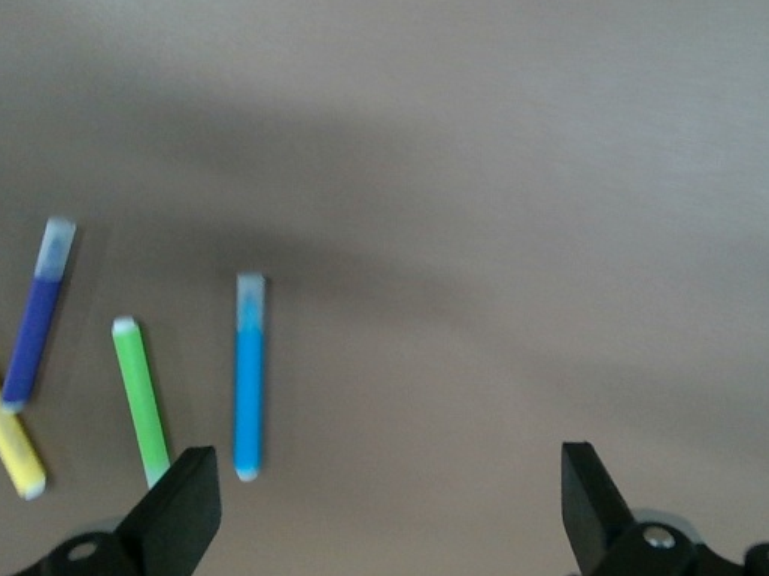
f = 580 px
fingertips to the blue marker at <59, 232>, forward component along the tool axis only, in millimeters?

195 mm in the pointing direction.

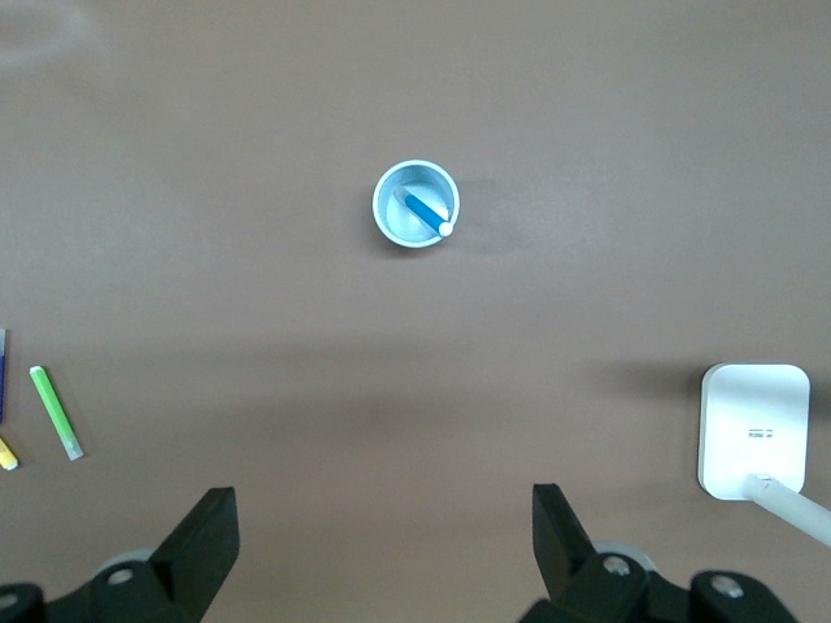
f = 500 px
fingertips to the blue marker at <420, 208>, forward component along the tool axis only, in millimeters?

407 mm in the pointing direction.

